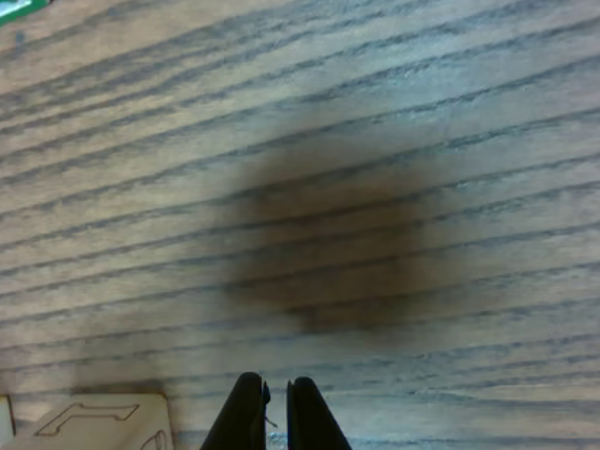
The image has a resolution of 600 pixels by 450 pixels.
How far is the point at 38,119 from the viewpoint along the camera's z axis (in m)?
0.124

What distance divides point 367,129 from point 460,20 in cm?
3.2

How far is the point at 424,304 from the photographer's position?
11.5 centimetres

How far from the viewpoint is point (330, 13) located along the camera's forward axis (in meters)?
0.111

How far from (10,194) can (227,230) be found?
2.46 inches

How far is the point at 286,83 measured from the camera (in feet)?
0.374

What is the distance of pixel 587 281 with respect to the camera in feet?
0.358

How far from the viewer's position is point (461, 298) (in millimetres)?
113

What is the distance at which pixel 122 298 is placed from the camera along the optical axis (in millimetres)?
125

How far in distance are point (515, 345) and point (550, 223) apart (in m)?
0.030

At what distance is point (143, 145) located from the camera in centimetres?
12.0

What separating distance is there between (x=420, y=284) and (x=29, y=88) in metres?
0.114

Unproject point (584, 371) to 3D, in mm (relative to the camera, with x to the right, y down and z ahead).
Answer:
(67, 35, 111)

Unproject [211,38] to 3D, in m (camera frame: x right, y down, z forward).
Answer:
(-0.022, -0.046, 0.115)

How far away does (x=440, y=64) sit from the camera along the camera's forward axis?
0.109 m

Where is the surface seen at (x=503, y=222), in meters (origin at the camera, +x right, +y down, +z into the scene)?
(0.048, -0.001, 0.110)

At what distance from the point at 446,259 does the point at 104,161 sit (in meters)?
0.090

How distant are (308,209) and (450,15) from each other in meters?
0.055
